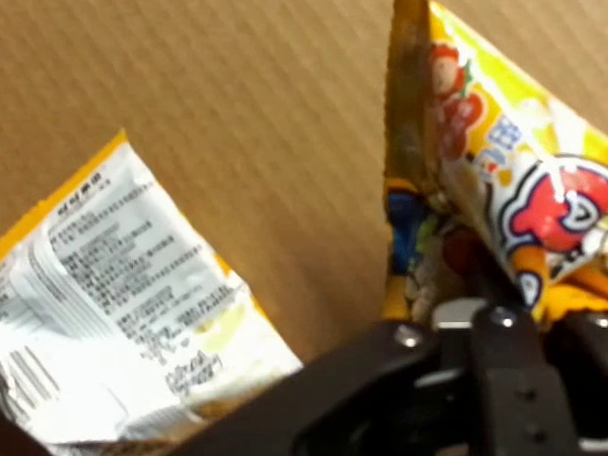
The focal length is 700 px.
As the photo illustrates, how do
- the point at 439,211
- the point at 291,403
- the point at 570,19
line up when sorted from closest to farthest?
the point at 291,403
the point at 439,211
the point at 570,19

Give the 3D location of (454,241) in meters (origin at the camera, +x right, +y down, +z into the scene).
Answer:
(0.033, 0.003, 0.150)

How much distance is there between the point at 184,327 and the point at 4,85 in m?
0.111

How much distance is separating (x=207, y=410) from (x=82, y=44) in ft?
0.425

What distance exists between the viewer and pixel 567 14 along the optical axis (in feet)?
0.664

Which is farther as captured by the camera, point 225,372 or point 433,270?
point 225,372

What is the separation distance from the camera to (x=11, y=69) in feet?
0.833

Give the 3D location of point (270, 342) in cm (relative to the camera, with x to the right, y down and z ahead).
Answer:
(-1.0, 3.5, 21.8)

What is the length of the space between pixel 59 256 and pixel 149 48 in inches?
2.95

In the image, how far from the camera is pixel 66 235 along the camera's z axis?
0.709 feet

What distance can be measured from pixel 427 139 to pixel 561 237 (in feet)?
0.118

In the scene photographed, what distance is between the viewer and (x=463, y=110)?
135mm

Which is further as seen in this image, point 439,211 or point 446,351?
point 439,211

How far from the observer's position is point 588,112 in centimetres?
20.2

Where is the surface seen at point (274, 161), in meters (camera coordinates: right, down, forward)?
(-0.009, -0.022, 0.230)

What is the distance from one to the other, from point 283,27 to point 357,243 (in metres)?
0.074

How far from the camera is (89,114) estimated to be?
247mm

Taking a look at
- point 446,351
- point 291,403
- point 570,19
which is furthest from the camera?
point 570,19

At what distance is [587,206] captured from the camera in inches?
5.03

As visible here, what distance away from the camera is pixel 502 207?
131 mm

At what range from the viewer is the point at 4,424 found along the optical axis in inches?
9.34

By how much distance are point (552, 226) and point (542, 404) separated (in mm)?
45

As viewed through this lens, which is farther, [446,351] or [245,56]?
[245,56]
